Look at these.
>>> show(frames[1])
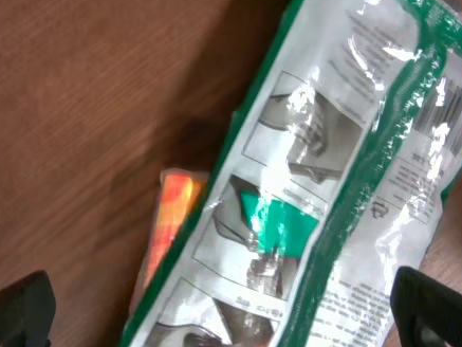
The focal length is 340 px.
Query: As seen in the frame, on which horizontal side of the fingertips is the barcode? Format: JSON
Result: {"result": "right"}
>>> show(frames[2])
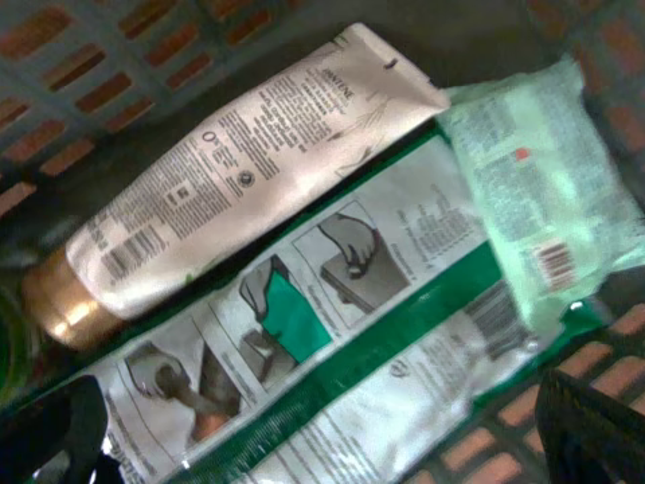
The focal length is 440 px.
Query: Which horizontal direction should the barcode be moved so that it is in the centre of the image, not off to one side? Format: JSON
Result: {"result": "right"}
